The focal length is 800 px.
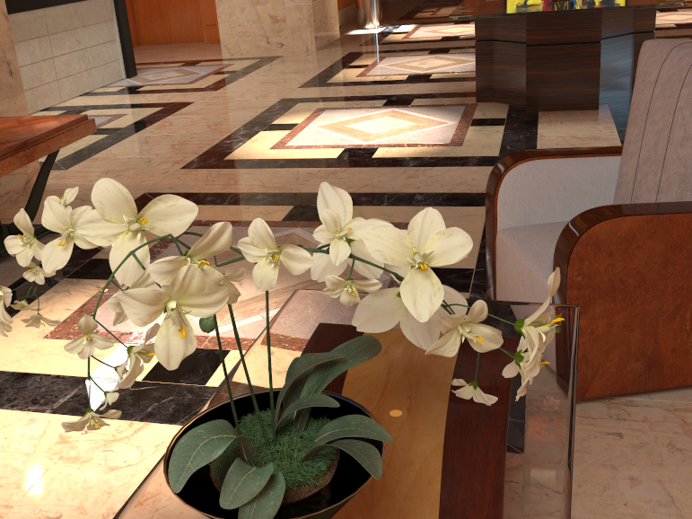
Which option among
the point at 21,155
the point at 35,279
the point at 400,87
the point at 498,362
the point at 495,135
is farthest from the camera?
the point at 400,87

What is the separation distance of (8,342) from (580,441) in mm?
2121

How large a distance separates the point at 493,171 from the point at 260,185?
220 centimetres

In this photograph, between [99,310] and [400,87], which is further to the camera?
[400,87]

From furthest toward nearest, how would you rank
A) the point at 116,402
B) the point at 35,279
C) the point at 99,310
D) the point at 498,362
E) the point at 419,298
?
the point at 99,310
the point at 116,402
the point at 498,362
the point at 35,279
the point at 419,298

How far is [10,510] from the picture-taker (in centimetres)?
212

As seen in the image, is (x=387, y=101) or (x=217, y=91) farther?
(x=217, y=91)

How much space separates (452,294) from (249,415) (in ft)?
1.28

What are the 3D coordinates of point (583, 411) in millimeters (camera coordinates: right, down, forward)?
(695, 444, 2381)

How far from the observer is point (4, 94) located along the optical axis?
4.79 meters

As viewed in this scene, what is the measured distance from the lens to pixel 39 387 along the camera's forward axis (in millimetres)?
2715

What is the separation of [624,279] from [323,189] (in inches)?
53.7

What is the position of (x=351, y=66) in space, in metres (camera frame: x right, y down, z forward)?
(0.06, -2.12, 8.71)

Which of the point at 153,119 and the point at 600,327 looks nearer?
the point at 600,327

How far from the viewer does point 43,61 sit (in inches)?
304

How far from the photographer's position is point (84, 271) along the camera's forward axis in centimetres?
367

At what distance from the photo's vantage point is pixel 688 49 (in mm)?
2394

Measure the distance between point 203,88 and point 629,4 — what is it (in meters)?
4.34

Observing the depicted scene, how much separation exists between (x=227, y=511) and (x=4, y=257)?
2.91 meters

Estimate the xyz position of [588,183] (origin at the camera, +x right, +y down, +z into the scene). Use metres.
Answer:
(0.83, -0.26, 2.78)

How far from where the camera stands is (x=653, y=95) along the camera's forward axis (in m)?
2.50

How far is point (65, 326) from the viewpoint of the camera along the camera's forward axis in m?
3.15

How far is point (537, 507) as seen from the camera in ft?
4.23
